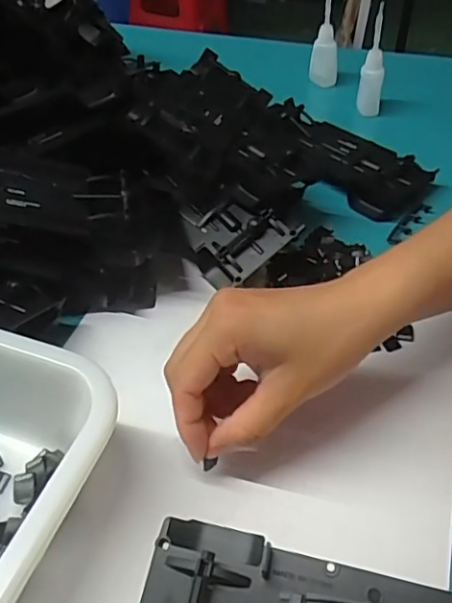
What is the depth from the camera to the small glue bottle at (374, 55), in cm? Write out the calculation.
Edge pixels: (381, 2), (366, 117)
Actual span across the view ~ 11.8 cm
Span in pixels = sqrt((381 - 366)**2 + (117 - 2)**2) = 116 px
Focal length ~ 570 px
Depth = focal length * actual span / span in pixels = 570 * 11.8 / 116 = 58.0 cm
